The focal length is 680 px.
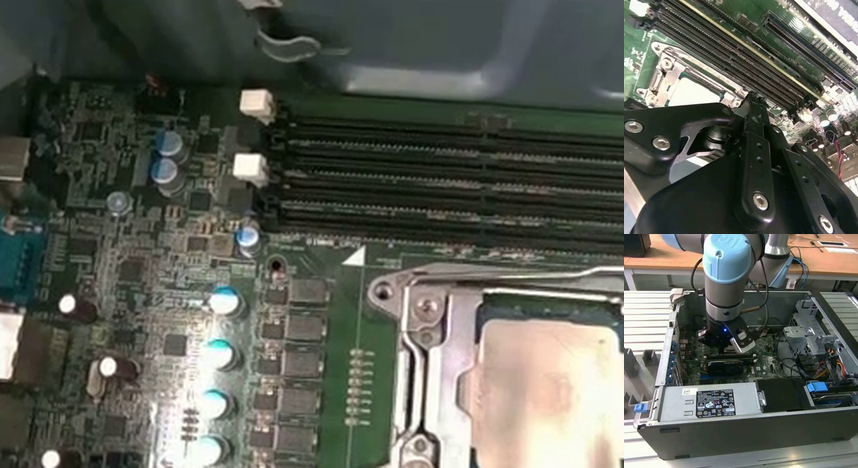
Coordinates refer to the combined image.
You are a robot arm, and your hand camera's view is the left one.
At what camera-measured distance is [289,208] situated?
204mm

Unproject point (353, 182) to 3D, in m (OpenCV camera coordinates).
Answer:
(0.013, -0.015, 0.206)

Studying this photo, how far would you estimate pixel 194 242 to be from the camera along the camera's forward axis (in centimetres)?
20.6

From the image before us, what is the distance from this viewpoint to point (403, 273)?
198 mm

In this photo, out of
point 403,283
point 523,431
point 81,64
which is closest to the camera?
point 523,431

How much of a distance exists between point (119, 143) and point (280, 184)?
55 millimetres

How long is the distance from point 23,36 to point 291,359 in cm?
10.4

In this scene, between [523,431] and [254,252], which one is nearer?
[523,431]

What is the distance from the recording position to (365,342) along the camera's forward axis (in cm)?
19.3

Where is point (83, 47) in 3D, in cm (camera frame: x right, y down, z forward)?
(-6.6, -5.4, 20.6)

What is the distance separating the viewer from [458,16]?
0.596 ft

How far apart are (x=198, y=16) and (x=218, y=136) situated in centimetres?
3.9

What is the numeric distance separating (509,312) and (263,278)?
72 mm

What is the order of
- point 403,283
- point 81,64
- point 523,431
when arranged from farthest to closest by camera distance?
point 81,64
point 403,283
point 523,431

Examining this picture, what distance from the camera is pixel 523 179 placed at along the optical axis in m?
0.202

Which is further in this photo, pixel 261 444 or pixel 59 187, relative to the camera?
pixel 59 187

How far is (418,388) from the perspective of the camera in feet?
0.603

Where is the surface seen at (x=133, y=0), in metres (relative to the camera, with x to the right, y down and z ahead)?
(-0.046, -0.060, 0.185)

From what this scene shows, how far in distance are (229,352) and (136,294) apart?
0.036 meters

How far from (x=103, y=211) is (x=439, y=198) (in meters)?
0.101

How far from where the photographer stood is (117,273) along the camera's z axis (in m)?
0.205

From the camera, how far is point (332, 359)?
0.193m

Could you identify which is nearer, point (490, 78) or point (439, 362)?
point (439, 362)
